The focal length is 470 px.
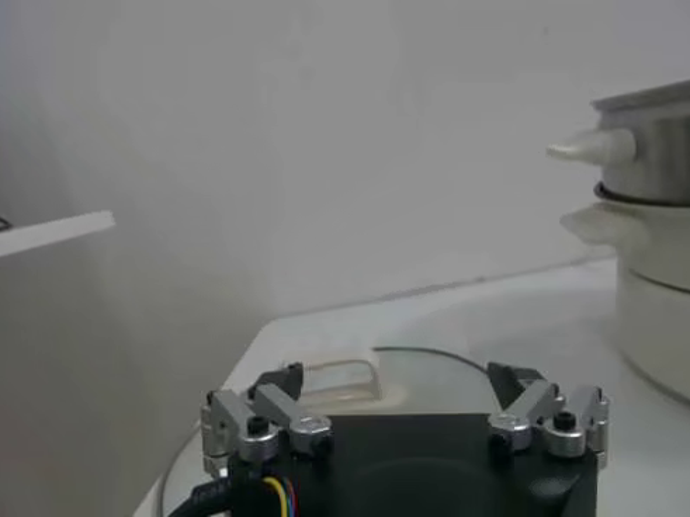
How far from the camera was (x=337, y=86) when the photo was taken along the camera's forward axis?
632 mm

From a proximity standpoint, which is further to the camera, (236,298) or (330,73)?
(236,298)

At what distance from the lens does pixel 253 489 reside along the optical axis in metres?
0.135

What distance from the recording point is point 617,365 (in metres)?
0.379

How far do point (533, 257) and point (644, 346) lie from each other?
1.117 feet

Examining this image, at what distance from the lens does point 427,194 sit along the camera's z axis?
0.656 meters

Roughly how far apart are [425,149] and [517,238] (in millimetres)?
185

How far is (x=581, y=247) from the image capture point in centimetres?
65.3

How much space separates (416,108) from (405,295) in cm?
26.5

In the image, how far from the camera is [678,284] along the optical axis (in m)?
0.290

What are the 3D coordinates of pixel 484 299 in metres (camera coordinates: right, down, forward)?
(0.184, 0.055, 0.603)

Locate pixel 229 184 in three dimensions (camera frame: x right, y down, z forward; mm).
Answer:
(-164, -105, 675)

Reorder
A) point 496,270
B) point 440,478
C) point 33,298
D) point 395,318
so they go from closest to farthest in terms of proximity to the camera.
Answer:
point 440,478 < point 395,318 < point 496,270 < point 33,298

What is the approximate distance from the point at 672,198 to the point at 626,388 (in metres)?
0.156

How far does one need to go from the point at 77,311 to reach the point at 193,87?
0.390 metres

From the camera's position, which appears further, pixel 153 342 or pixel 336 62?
pixel 153 342

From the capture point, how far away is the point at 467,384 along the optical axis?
408 mm

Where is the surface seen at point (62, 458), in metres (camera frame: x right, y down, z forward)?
(-0.484, 0.344, 0.809)

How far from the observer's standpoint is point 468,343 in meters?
0.489

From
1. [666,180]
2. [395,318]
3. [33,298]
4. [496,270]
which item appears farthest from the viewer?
[33,298]

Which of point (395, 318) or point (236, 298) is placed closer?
point (395, 318)

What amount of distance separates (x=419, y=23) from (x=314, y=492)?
2.016 feet

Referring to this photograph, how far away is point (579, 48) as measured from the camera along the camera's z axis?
0.595 m
